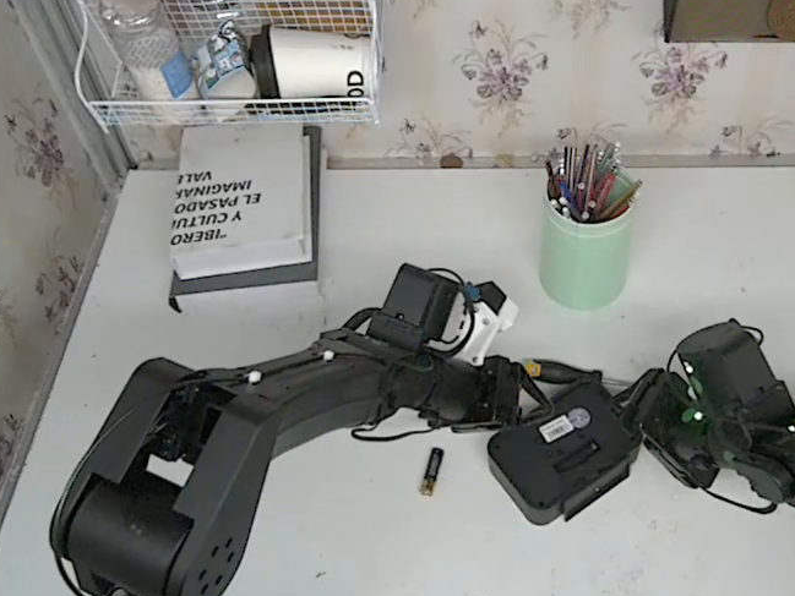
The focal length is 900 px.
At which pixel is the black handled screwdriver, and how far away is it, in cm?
(551, 370), 99.8 cm
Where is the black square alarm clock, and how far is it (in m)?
(554, 464), 0.910 m
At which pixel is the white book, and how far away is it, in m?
(243, 201), 1.074 m
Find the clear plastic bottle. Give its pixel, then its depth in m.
(140, 31), 0.874 m
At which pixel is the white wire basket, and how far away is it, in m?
(224, 14), 0.957 m
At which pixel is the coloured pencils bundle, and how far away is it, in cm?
(586, 184), 101.6 cm
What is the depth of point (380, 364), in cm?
69.8
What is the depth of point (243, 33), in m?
0.962
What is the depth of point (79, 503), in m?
0.504
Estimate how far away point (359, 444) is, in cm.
82.7
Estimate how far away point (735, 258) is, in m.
1.124
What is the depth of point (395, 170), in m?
1.253
